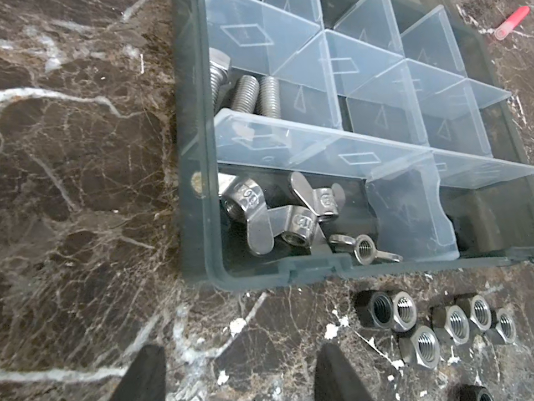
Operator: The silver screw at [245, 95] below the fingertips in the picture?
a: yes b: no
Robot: b
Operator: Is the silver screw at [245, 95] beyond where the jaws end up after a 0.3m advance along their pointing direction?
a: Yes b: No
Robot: b
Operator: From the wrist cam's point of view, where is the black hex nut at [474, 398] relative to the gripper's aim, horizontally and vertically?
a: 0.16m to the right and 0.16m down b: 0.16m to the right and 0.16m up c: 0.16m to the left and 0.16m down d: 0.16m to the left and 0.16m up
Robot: a
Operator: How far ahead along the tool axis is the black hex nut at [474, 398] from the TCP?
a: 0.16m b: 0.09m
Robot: b
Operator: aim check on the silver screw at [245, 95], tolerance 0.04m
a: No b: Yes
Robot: b
